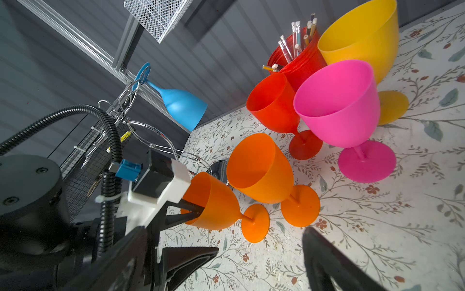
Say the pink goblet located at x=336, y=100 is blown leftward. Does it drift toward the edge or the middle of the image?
the middle

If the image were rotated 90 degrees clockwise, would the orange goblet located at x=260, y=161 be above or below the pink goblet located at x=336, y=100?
above

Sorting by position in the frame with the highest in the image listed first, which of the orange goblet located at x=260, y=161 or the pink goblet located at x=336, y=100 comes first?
the pink goblet

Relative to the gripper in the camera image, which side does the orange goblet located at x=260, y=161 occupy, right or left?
right

